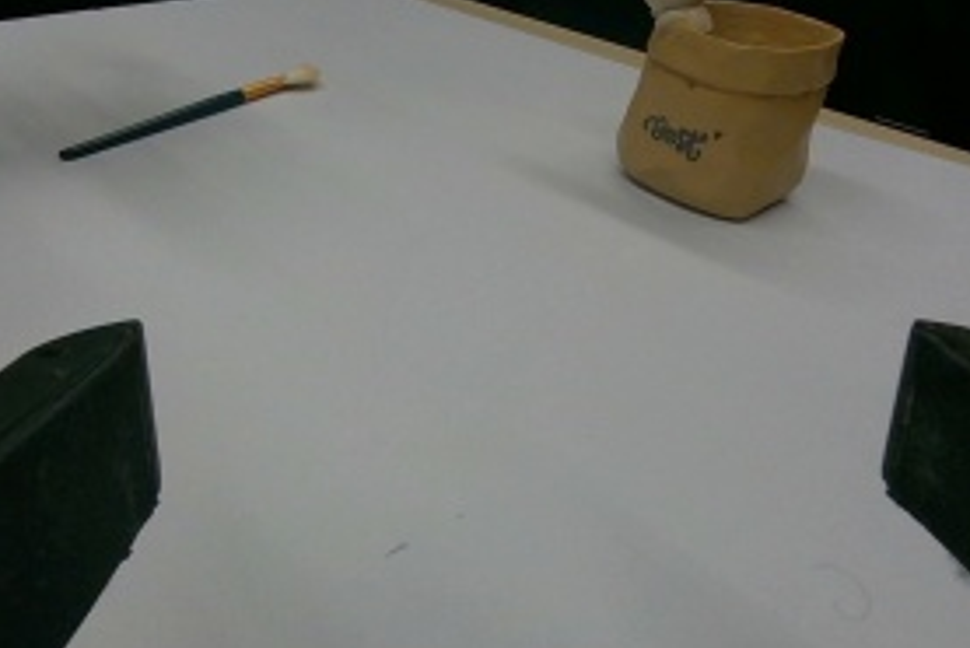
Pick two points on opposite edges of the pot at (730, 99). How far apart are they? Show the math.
Actual size: about 9.9 cm
Edge pixels: (681, 204), (742, 6)
Size in pixels = sqrt((742 - 681)^2 + (204 - 6)^2) = 207 px
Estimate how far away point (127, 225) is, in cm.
31.0
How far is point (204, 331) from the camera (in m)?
0.255
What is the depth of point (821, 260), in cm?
31.1
